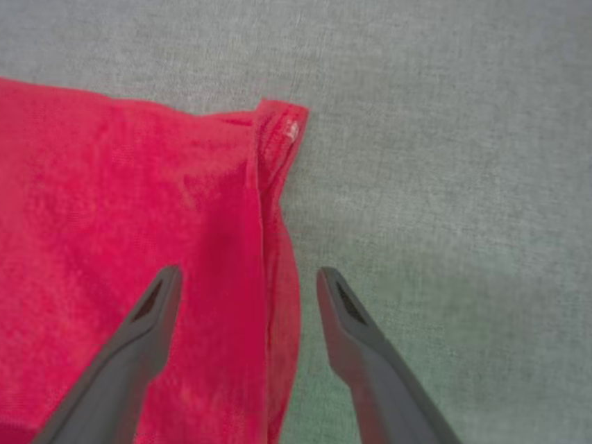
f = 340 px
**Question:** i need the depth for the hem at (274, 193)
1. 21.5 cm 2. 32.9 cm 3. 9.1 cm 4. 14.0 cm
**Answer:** 4

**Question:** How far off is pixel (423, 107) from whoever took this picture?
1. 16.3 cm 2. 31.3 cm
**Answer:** 1

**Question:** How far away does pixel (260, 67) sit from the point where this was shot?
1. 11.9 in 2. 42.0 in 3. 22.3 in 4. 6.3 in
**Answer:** 4

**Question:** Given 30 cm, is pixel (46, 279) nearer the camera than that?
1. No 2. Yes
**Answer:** 2

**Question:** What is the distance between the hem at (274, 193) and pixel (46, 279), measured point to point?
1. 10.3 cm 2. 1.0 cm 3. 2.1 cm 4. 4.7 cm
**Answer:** 1

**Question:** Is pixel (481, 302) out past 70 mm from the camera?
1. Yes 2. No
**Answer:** 1

